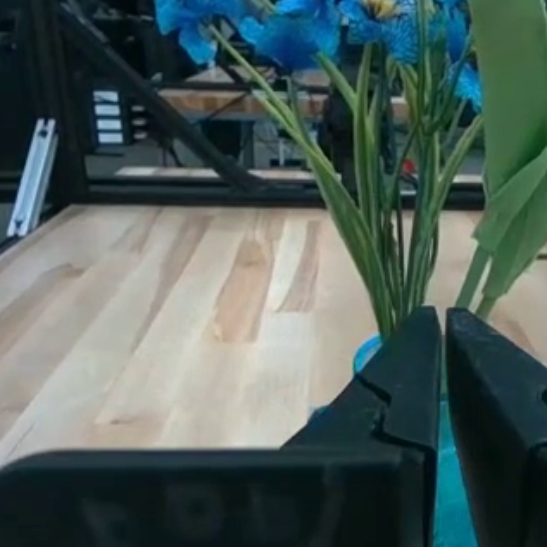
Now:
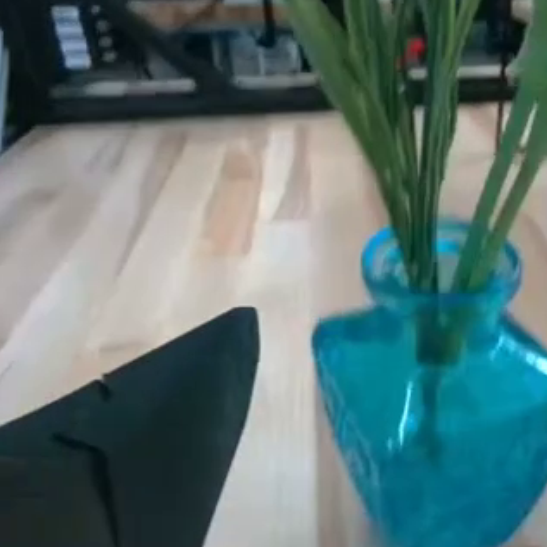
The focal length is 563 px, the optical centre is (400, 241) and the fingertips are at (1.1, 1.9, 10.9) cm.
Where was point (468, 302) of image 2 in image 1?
[438, 405]
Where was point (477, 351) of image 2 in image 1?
[442, 444]
